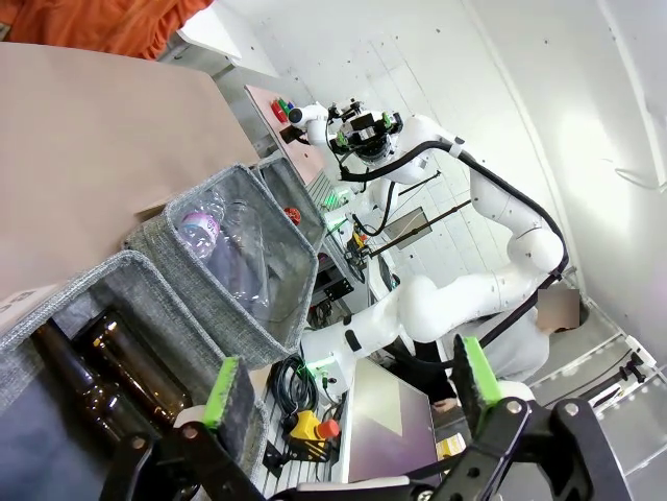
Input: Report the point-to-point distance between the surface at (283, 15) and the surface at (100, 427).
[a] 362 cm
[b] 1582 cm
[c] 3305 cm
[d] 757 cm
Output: a
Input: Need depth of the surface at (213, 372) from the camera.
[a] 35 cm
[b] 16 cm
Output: a
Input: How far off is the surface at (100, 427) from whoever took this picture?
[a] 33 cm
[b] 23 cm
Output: b
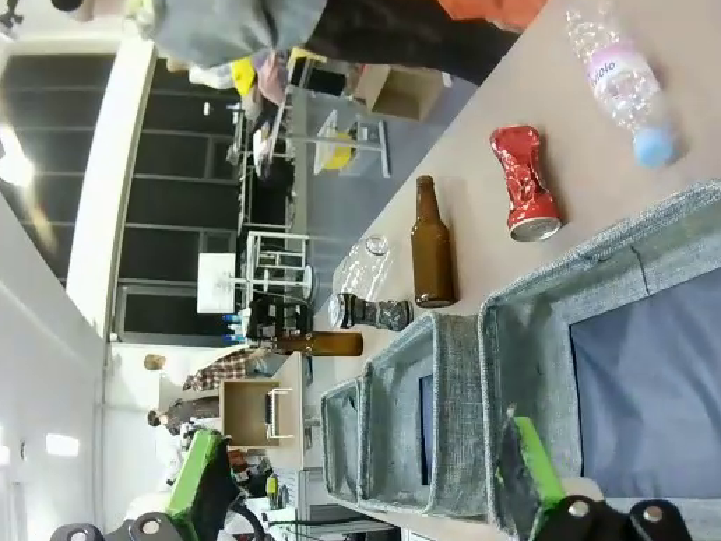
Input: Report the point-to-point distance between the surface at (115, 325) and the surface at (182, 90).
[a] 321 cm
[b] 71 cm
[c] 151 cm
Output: a
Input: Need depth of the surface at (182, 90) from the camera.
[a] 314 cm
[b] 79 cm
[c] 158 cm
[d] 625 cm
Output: d
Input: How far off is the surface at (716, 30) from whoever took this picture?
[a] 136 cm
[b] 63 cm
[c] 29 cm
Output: c
